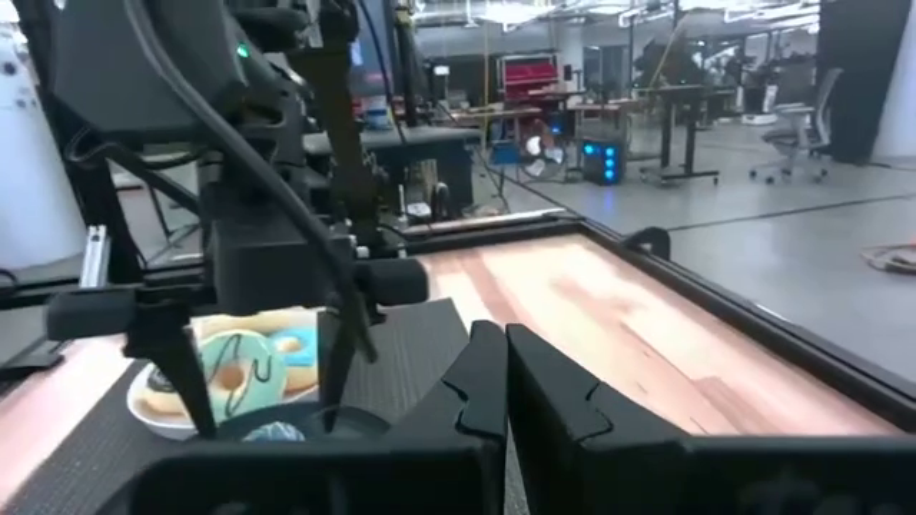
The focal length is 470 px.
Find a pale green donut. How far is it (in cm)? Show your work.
Position in the image: (234, 348)
Opposite edges: (235, 330), (254, 410)
Size in pixels = sqrt((254 - 235)**2 + (410 - 330)**2) = 82 px
True size ~ 6.9 cm
Distance from the camera = focal length * true size / size in pixels = 470 * 6.9 / 82 = 39.5 cm
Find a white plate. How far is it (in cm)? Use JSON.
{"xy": [173, 428], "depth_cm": 35.3}
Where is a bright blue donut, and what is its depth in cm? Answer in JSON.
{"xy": [304, 358], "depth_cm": 41.9}
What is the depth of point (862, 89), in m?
3.839
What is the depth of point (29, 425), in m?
0.405
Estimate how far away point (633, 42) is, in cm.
389.1
